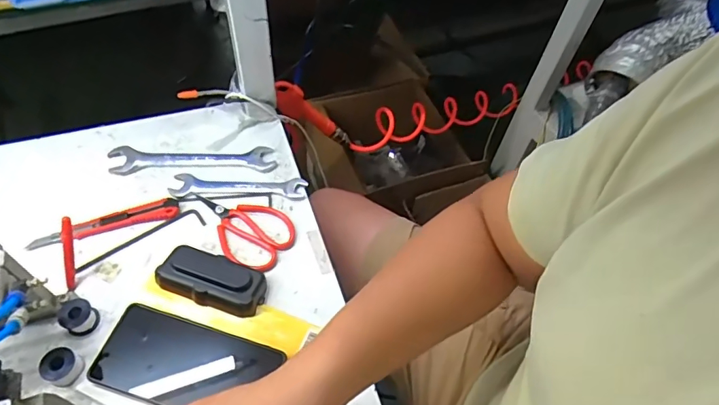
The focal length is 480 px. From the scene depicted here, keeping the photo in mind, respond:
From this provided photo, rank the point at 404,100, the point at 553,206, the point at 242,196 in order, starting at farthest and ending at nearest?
the point at 404,100, the point at 242,196, the point at 553,206

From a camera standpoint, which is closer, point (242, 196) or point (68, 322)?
point (68, 322)

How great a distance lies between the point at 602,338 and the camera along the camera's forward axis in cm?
25.1

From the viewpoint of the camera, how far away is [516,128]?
105.1cm

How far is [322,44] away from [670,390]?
1.211 metres

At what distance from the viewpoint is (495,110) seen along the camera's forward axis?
113.5cm

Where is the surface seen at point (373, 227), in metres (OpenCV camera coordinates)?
(0.020, 0.035, 0.678)

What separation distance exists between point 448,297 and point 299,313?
0.191 metres

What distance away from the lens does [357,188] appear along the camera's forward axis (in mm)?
1089

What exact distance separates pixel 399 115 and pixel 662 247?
99.2 cm

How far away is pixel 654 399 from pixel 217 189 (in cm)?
47.7

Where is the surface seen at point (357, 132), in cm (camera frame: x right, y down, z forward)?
(-0.6, -18.1, 124.4)

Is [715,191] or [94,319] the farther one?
[94,319]

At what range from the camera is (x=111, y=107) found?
1368 mm

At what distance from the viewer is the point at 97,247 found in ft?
1.712

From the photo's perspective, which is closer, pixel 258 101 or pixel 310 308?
pixel 310 308

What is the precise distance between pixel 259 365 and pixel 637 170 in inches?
13.95

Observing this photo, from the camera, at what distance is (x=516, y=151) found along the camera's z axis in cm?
109.9

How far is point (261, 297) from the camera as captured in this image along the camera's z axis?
0.496 meters

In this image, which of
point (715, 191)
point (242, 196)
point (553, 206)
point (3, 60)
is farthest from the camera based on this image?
point (3, 60)

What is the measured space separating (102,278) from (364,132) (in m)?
0.837

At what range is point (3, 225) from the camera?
531 millimetres

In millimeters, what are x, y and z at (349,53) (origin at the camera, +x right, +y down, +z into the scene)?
(-28, -417, 1341)
